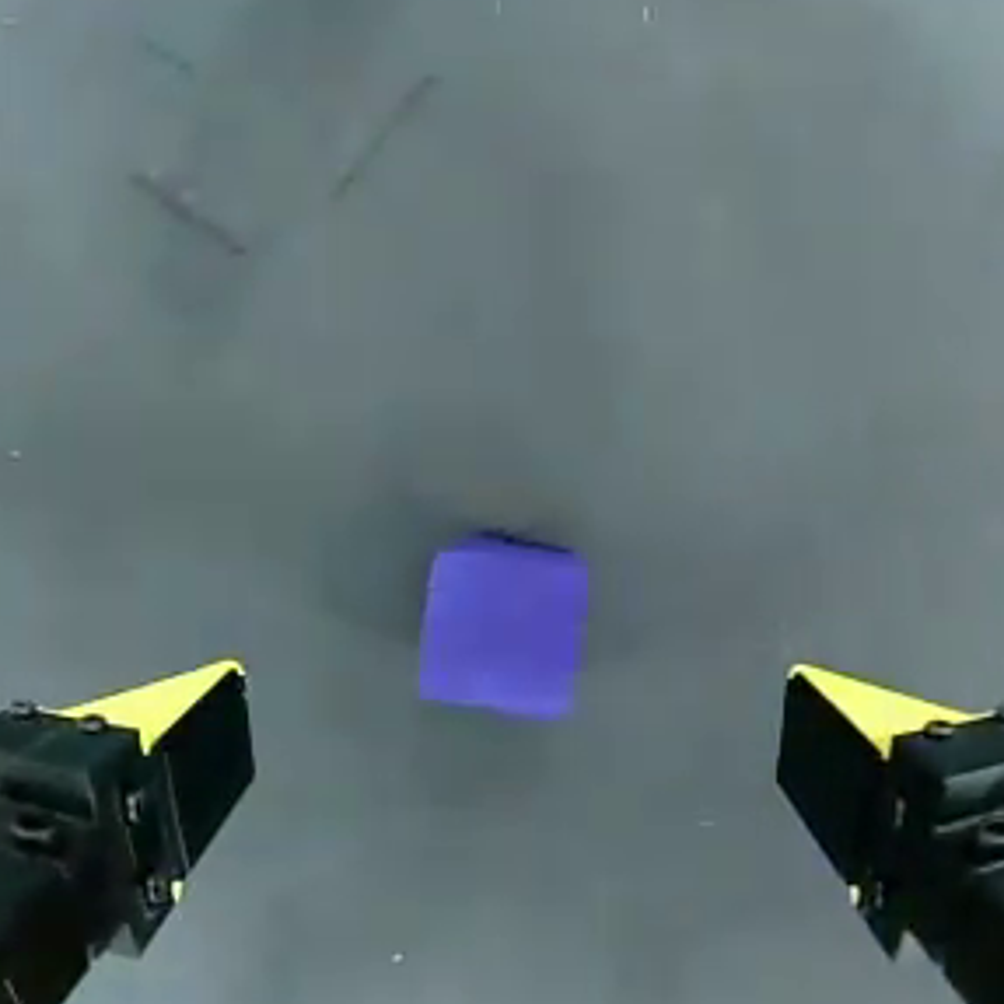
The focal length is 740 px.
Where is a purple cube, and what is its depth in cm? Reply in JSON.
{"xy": [502, 620], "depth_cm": 13.5}
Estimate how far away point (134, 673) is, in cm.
17.2
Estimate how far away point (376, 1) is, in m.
0.187
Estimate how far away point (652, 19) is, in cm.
17.7
